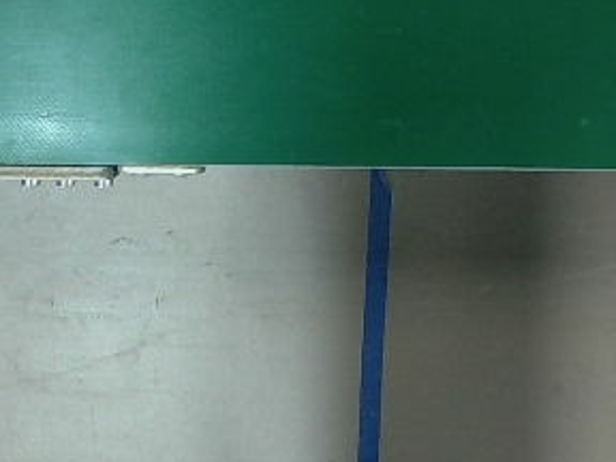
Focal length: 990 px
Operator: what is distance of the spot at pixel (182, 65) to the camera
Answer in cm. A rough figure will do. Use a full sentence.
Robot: The spot at pixel (182, 65) appears at a camera distance of 37 centimetres.
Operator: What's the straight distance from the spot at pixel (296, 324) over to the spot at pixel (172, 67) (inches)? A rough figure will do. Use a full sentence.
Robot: The spot at pixel (172, 67) lies at a distance from the spot at pixel (296, 324) of about 6 inches.
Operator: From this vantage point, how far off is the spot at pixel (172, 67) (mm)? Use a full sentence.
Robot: The spot at pixel (172, 67) is at a depth of 372 millimetres.
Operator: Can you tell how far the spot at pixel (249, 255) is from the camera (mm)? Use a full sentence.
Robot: The camera is separated from the spot at pixel (249, 255) by 461 millimetres.
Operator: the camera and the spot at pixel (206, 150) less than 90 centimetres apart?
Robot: yes
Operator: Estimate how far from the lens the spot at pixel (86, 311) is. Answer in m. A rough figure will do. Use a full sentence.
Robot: The camera sees the spot at pixel (86, 311) at a depth of 0.47 metres.
